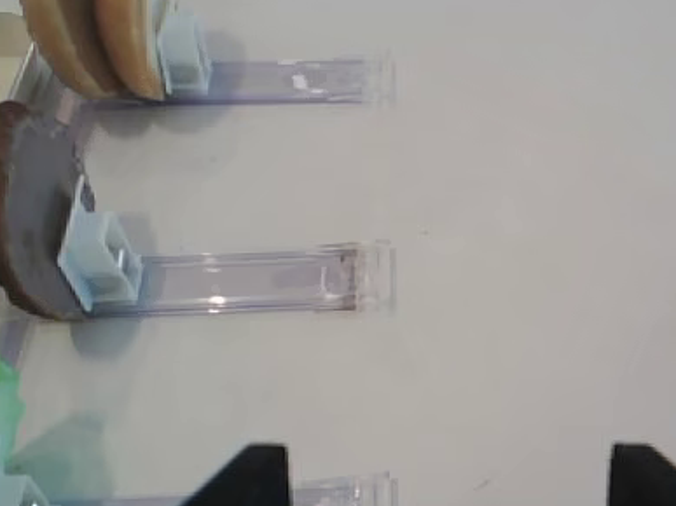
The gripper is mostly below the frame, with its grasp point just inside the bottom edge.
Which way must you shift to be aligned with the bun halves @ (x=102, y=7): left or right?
left
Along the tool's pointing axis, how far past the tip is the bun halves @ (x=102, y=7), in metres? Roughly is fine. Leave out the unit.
0.34
